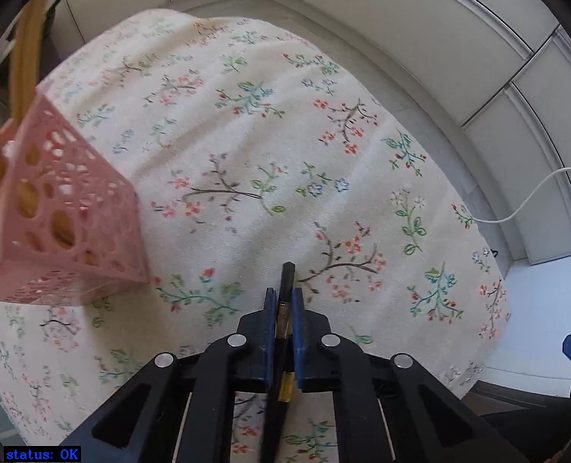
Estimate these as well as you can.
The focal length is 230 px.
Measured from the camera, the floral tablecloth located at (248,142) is 147 mm away.
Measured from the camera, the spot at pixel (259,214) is 136 mm away.
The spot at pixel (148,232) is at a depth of 127 mm.
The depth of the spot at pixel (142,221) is 128 mm.
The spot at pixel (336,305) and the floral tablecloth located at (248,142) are 117 mm apart.
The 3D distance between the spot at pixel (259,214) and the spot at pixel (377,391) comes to 109 mm.
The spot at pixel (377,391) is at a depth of 62 mm.
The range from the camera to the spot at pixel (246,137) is 148 mm.
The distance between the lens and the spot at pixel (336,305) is 128 mm.
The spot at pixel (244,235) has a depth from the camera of 132 mm.
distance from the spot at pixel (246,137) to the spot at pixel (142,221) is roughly 88 mm
